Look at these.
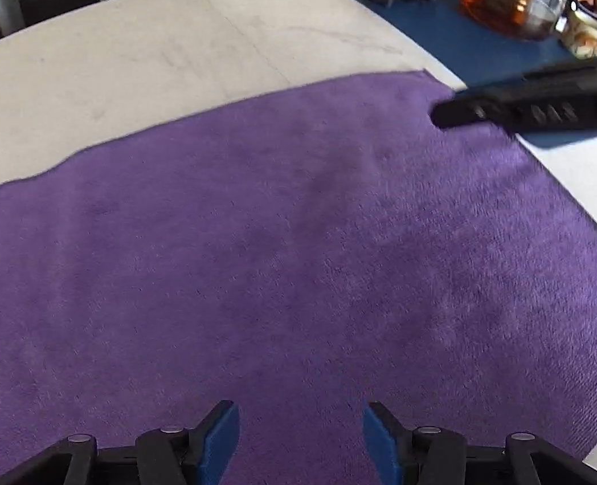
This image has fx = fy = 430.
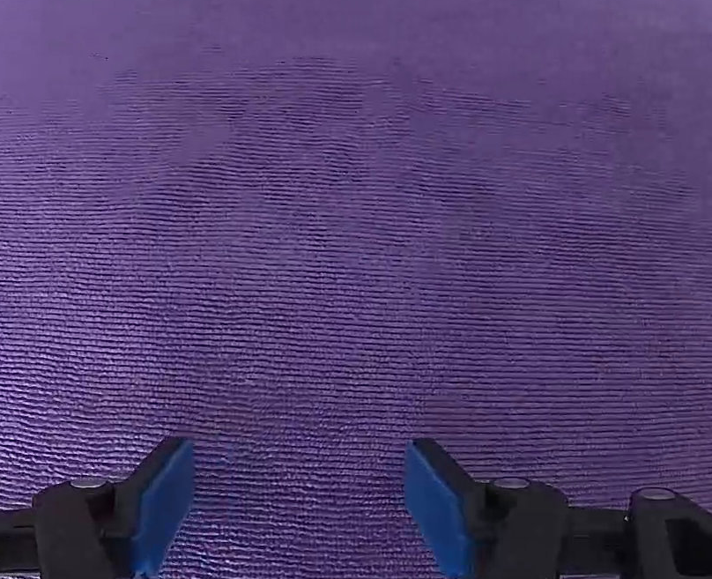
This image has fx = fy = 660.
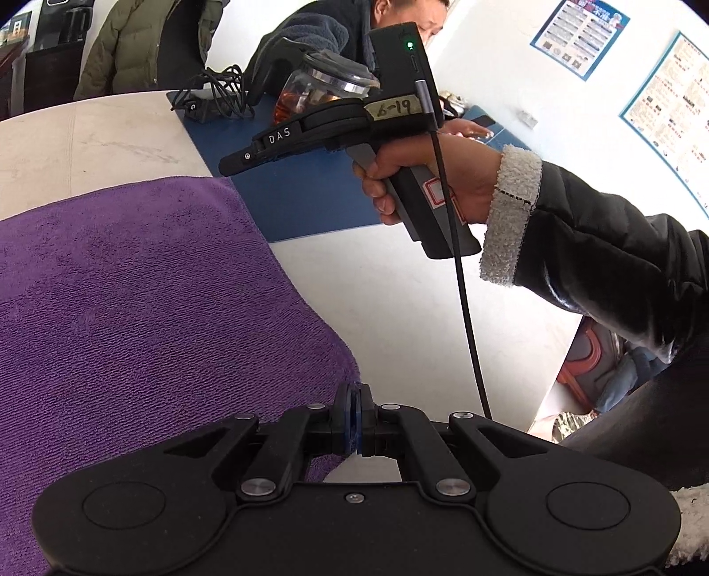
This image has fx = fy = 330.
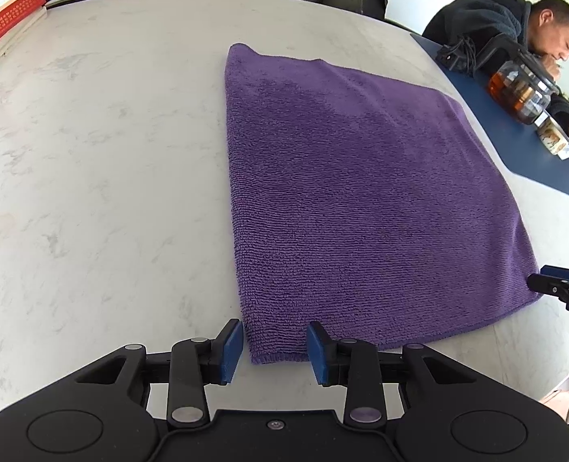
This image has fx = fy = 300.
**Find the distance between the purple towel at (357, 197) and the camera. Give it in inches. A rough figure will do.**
About 9in

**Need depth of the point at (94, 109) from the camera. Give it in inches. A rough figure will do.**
About 9in

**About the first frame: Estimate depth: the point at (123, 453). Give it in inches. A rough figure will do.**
About 3in

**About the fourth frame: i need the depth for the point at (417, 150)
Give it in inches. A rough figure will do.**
About 11in

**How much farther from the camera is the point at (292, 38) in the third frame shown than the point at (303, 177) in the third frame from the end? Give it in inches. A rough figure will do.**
12in

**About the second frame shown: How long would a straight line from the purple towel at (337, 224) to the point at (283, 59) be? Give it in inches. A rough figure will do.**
About 3in

